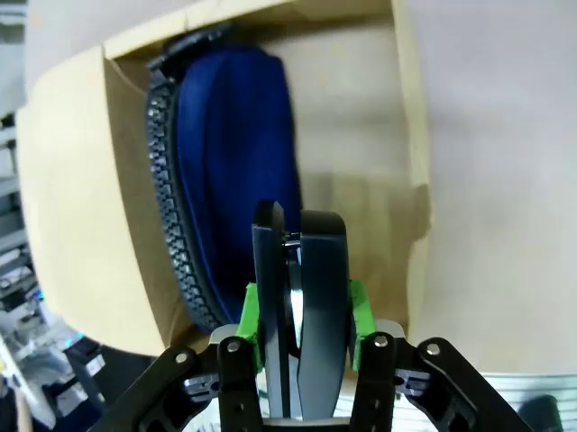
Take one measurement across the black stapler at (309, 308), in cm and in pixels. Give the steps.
Real size ≈ 3.9 cm
Opposite edges: (259, 312), (350, 306)
Apparent size = √((350 − 259)² + (312 − 306)²) = 91 px
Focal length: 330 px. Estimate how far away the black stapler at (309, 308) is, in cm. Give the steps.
Depth = focal length × real size / apparent size = 330 × 3.9 / 91 = 14.1 cm
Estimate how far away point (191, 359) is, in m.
0.111
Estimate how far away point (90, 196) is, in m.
0.213
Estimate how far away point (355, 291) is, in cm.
14.7
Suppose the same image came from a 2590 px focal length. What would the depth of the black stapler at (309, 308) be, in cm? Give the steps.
Depth = focal length × real size / apparent size = 2590 × 3.9 / 91 = 111.0 cm
